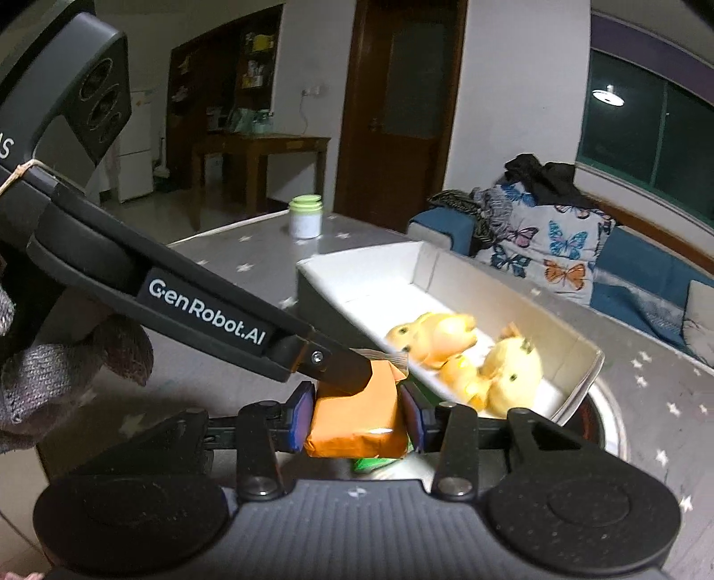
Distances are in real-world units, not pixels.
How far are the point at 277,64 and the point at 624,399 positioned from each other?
10.563 ft

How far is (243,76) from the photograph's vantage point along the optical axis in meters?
2.632

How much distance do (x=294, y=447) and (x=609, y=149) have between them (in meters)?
2.741

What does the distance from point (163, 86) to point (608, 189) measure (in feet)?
16.571

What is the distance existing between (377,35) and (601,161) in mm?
1905

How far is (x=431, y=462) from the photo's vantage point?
0.777ft

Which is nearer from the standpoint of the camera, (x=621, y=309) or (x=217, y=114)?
(x=621, y=309)

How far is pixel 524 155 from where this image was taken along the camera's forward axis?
1.526 metres

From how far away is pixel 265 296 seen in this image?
1.361ft

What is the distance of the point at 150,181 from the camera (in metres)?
3.432

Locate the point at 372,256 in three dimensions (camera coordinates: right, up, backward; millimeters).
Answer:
(20, 65, -405)

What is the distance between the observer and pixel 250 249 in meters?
0.545

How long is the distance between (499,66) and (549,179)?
2.729ft

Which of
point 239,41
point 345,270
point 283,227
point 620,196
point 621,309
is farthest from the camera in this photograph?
point 239,41

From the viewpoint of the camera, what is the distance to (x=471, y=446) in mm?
70

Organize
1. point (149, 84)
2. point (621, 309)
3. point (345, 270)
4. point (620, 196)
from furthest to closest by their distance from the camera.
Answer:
point (149, 84) → point (620, 196) → point (621, 309) → point (345, 270)

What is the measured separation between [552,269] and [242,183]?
10.292 ft

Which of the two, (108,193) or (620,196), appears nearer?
(620,196)

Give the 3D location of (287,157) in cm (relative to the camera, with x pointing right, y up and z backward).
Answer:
(-59.5, 130.9, -260.7)

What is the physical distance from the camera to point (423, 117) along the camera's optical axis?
204.2 centimetres

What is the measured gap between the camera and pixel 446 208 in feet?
4.866

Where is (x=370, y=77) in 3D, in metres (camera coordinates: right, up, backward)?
(0.100, 1.732, -2.039)

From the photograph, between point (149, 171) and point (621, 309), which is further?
point (149, 171)
